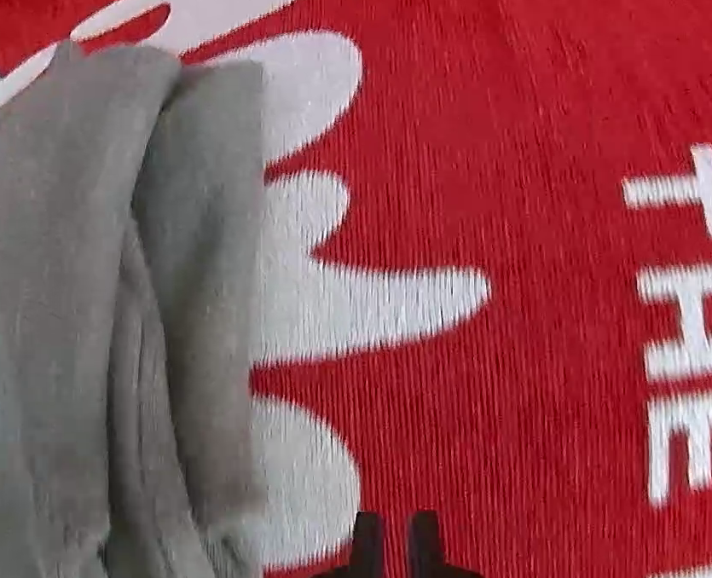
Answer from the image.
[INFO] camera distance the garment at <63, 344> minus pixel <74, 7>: -13 centimeters
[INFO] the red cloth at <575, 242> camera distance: 14 centimeters
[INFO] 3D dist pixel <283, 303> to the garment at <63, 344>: 7 centimeters
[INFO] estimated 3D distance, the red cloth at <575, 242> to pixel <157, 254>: 12 centimeters
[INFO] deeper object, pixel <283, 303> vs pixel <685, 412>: Pixel <283, 303>
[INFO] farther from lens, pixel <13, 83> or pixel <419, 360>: Pixel <13, 83>
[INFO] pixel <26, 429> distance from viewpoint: 12 centimeters
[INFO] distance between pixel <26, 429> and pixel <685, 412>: 18 centimeters
